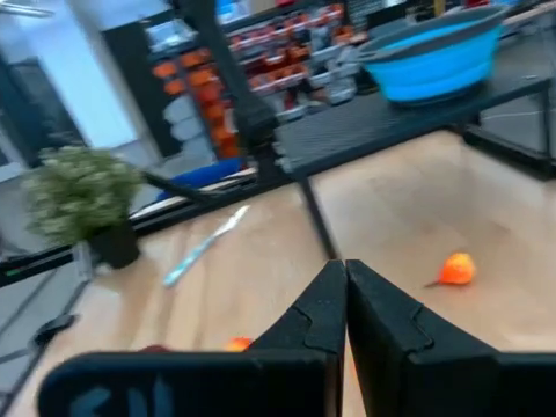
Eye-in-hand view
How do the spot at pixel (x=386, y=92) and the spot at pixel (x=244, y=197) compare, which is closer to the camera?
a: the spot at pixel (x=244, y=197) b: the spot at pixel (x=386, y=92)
b
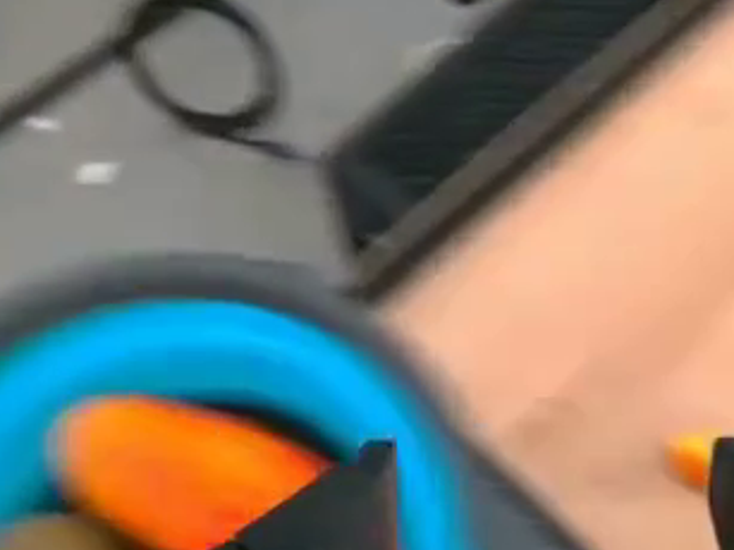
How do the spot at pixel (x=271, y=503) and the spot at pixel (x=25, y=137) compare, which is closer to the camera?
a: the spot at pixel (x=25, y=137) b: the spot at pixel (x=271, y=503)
b
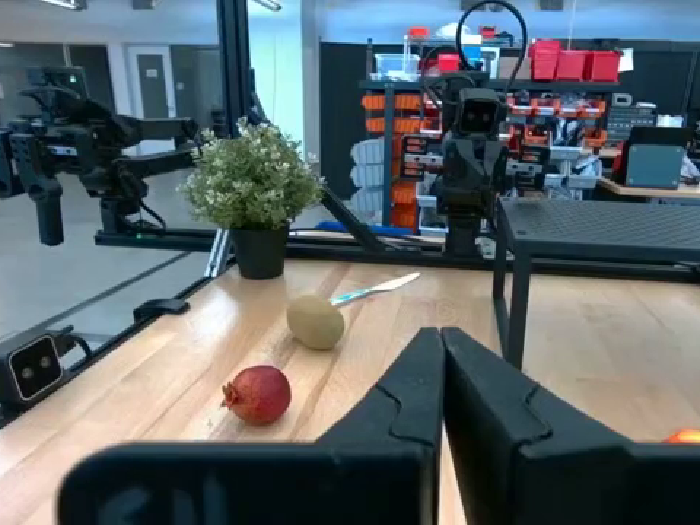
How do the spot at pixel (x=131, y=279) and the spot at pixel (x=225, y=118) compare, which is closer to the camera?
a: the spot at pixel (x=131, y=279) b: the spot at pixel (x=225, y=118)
b
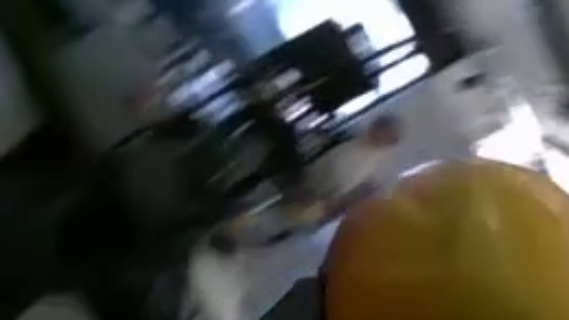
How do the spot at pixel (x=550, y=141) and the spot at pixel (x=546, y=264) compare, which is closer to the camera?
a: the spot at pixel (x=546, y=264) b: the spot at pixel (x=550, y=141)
a
